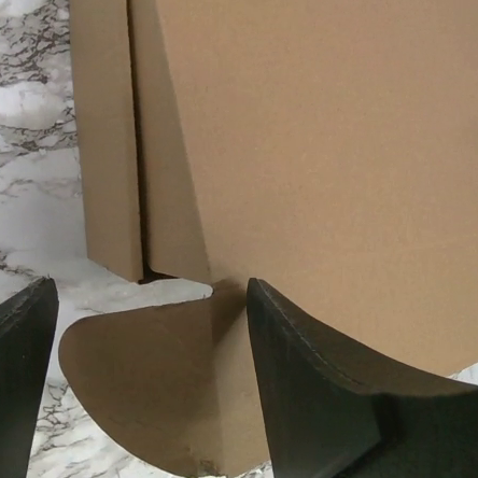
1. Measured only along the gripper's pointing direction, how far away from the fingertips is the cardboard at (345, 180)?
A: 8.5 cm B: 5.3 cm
B
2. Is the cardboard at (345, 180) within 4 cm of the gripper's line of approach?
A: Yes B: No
B
